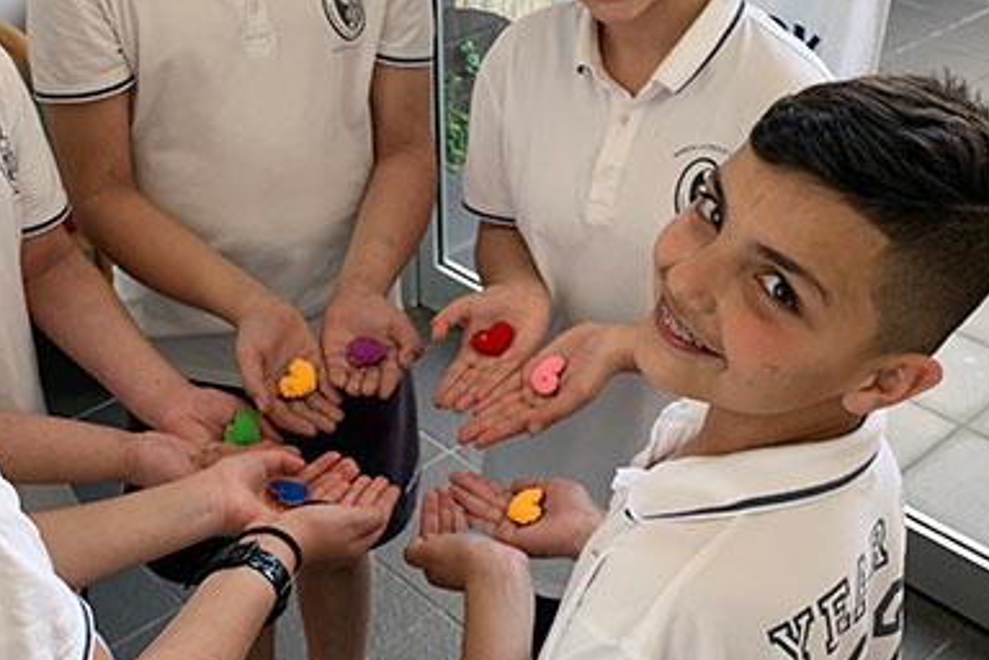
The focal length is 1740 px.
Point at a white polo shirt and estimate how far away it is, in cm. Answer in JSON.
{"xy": [611, 186], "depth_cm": 151.8}
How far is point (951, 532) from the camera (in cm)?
211.5
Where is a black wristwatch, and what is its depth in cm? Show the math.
Position in the image: (253, 563)
Opposite edges: (222, 550), (289, 594)
Apparent size = sqrt((289 - 222)^2 + (594 - 550)^2) = 80 px
Physical size: about 6.2 cm
Distance = focal length * physical size / apparent size = 1740 * 6.2 / 80 = 134.8 cm
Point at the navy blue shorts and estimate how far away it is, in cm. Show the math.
Position in the image: (351, 439)
Opposite edges: (148, 565), (418, 421)
Apparent size = sqrt((418 - 148)^2 + (565 - 421)^2) = 306 px
Physical size: about 29.3 cm
Distance = focal length * physical size / apparent size = 1740 * 29.3 / 306 = 166.6 cm
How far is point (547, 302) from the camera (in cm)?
157.7
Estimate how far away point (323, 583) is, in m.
1.75
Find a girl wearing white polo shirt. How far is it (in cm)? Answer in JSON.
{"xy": [606, 106], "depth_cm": 153.3}
